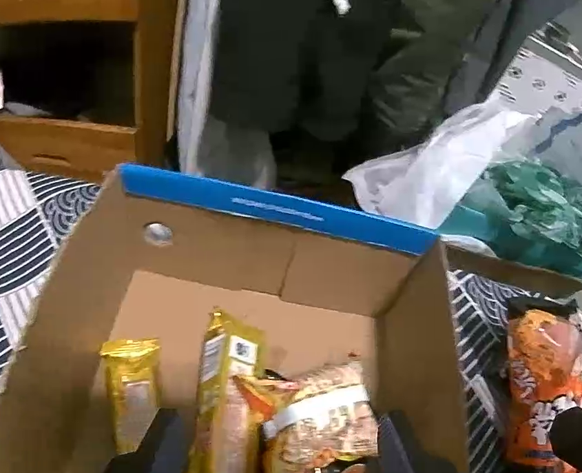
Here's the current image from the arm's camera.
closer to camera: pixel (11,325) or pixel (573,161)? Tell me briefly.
Pixel (11,325), I think.
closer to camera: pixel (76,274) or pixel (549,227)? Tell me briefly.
Pixel (76,274), I think.
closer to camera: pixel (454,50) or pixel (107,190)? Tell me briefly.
Pixel (107,190), I think.
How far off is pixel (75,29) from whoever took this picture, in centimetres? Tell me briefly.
Maybe 69.1 centimeters.
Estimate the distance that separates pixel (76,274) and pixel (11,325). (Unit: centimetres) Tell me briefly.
About 12.6 centimeters.
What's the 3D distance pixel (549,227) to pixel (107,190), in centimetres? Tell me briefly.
Roughly 45.0 centimeters in a straight line.
